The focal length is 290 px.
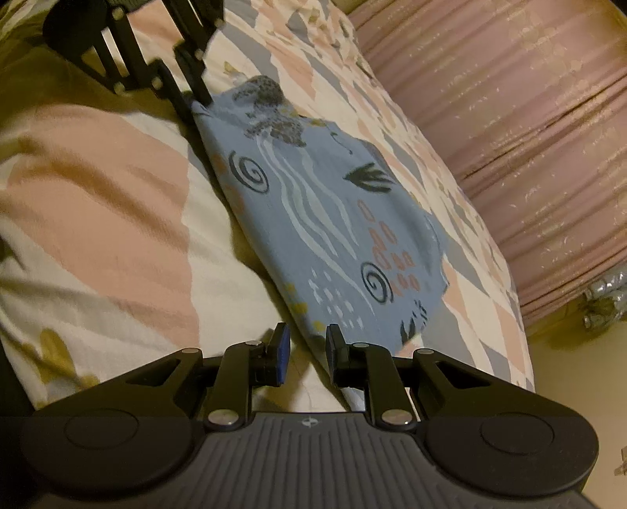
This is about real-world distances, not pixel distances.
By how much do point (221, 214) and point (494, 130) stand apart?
1776mm

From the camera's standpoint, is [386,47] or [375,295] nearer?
[375,295]

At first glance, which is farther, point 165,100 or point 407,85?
point 407,85

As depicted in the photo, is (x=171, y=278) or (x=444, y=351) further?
(x=444, y=351)

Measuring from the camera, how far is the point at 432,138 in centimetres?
151.4

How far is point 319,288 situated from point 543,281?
200.6 centimetres

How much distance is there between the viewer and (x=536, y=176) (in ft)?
4.19

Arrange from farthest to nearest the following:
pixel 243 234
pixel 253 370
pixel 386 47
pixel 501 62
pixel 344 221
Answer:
pixel 386 47
pixel 501 62
pixel 344 221
pixel 243 234
pixel 253 370

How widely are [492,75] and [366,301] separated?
1.81 metres

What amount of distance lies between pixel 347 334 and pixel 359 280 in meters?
0.04

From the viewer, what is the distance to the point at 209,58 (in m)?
0.24

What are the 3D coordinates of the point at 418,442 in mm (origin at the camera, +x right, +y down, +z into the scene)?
(22, 37, 46)

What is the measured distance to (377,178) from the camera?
24.3 centimetres

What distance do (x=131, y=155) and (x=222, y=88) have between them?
13.9 centimetres

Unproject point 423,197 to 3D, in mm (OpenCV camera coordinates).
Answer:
(236, -125, 556)

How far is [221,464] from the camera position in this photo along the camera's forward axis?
0.129 ft

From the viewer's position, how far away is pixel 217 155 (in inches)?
6.58

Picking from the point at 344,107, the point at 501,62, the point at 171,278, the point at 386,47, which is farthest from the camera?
the point at 386,47

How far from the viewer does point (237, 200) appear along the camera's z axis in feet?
0.54

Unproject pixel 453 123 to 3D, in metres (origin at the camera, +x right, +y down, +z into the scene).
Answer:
(0.854, -0.799, 1.419)

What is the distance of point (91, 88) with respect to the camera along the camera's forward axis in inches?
4.87

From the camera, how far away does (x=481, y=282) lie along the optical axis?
55.6cm

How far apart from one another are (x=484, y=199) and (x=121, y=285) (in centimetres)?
183.7
